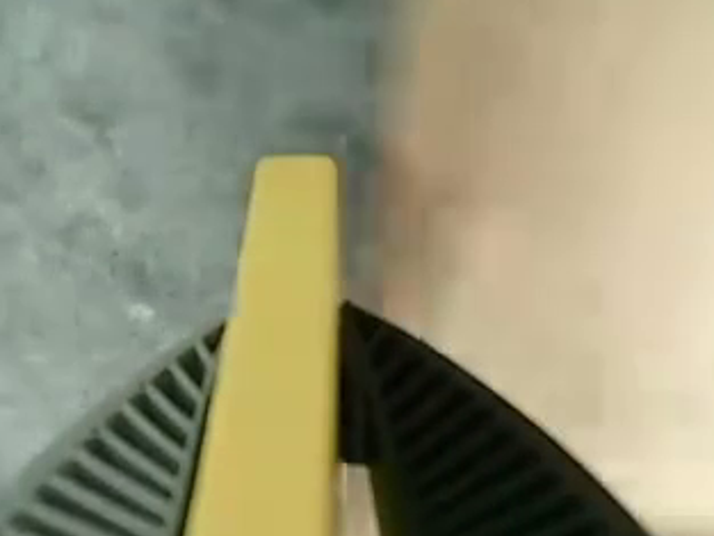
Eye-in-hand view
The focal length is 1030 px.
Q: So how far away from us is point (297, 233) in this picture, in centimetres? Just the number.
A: 11.2
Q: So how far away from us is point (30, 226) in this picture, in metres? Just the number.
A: 0.135
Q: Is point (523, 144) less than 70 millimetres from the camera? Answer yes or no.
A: no
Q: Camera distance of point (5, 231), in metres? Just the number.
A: 0.135
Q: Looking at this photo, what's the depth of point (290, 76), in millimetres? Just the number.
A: 123
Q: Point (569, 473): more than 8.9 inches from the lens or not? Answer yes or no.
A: no
